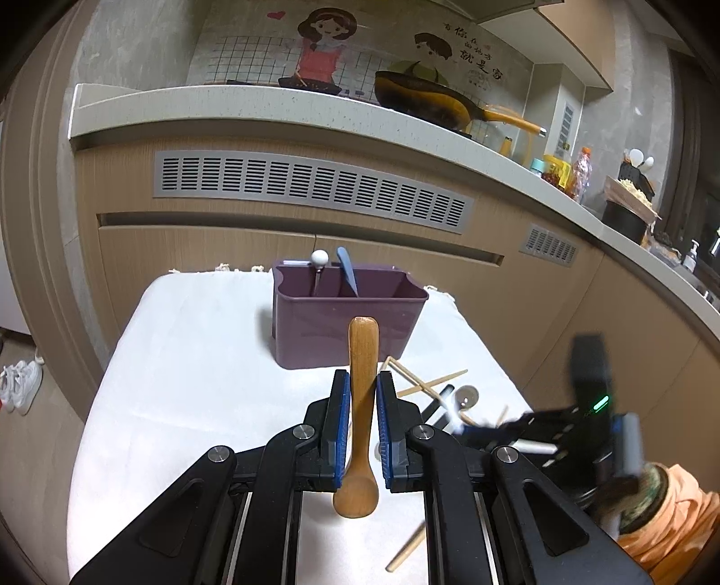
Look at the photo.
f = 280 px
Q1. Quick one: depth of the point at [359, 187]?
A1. 0.437 m.

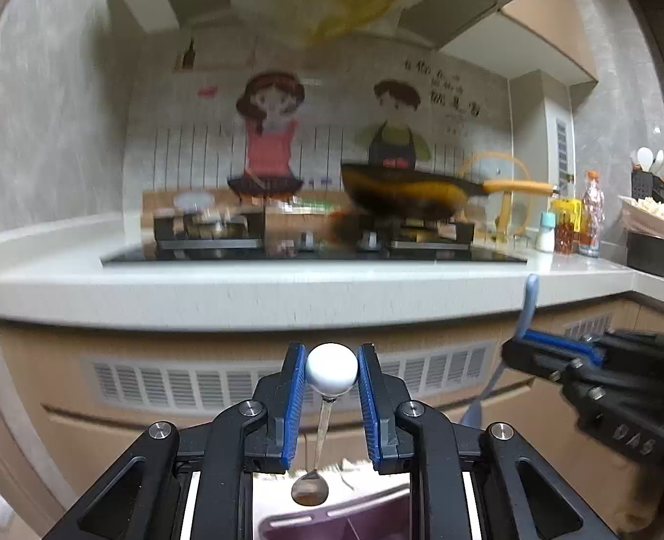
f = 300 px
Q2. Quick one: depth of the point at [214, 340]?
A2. 0.307 m.

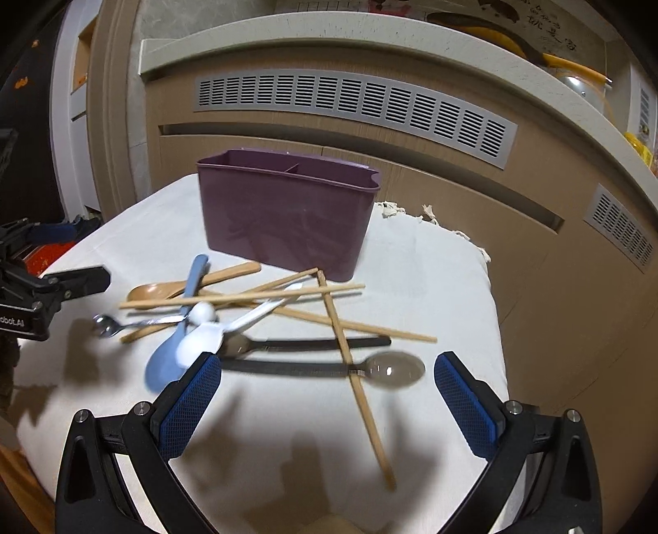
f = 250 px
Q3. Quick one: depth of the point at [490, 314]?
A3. 0.257 m.

